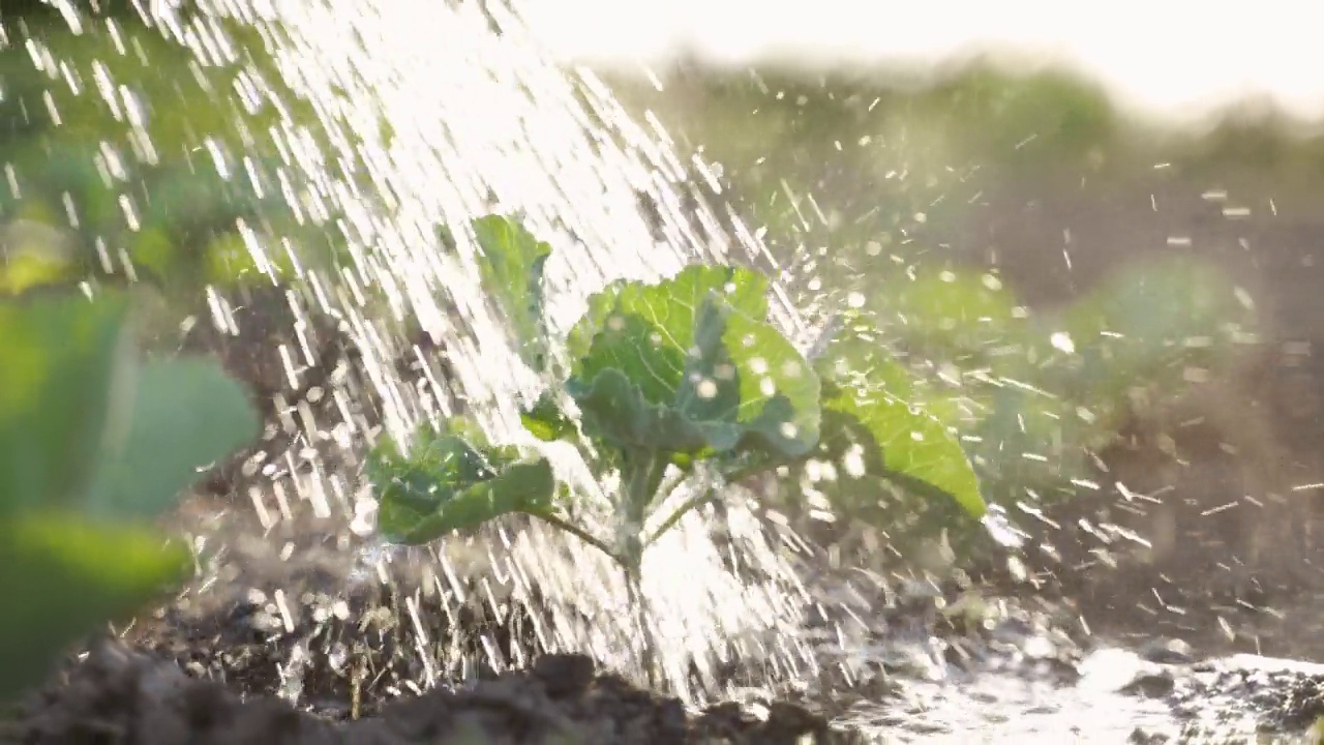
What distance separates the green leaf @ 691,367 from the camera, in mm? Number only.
558

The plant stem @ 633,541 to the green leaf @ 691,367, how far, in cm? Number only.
7.4

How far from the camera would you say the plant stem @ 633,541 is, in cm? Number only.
58.2

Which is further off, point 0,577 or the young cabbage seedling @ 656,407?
young cabbage seedling @ 656,407

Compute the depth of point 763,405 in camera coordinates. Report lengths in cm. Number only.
54.6

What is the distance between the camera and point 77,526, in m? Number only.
0.297

